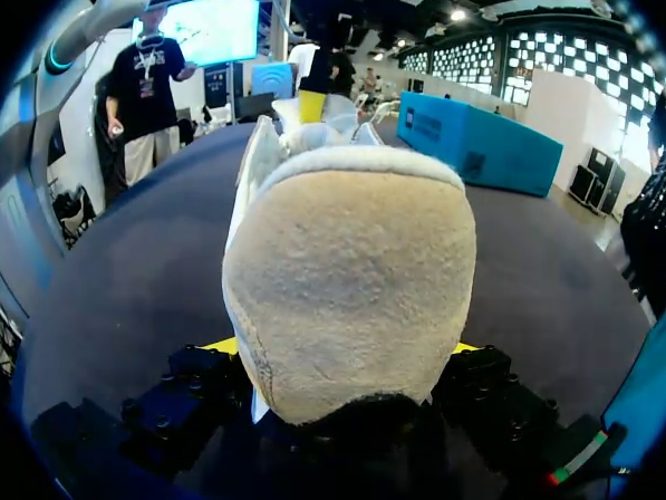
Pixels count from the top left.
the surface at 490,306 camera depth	0.159 meters.
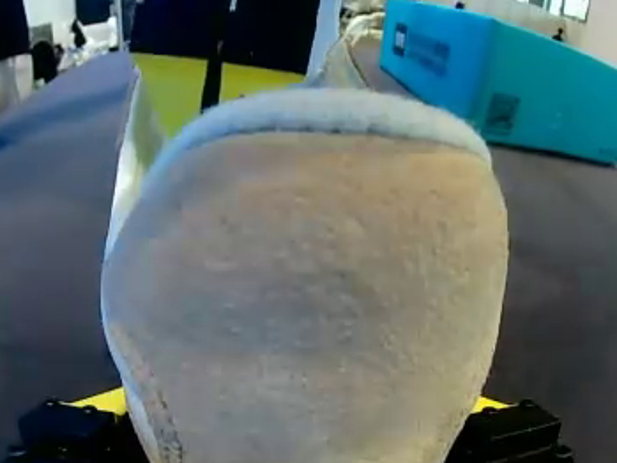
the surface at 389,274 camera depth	0.050 meters.
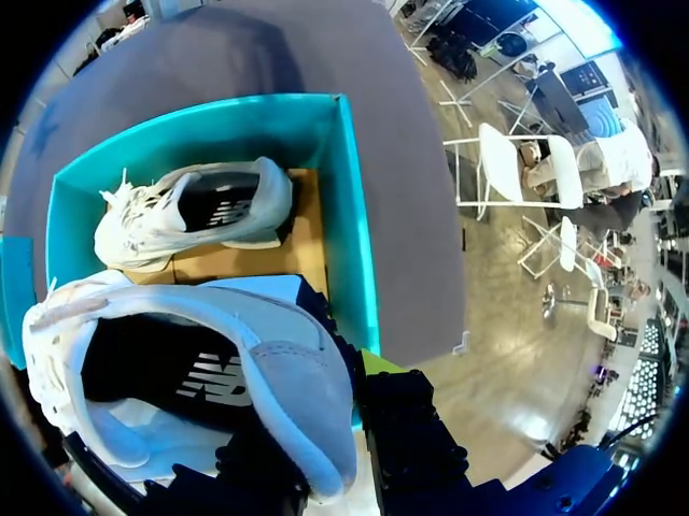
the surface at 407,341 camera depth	0.333 meters.
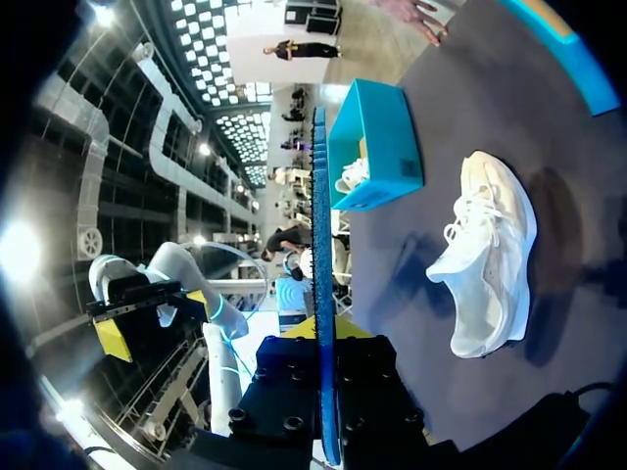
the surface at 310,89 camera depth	5.804 meters.
